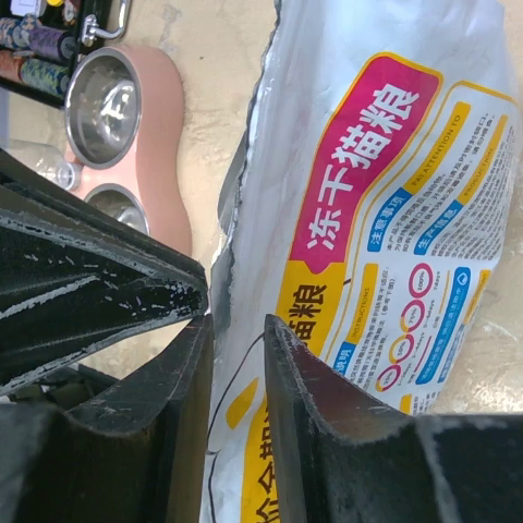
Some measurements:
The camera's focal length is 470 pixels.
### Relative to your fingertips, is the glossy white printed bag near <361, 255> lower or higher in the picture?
higher

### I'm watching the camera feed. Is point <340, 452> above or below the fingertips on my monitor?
below

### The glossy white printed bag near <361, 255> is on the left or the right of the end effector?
right

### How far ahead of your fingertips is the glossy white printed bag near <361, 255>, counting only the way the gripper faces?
about 5.2 centimeters

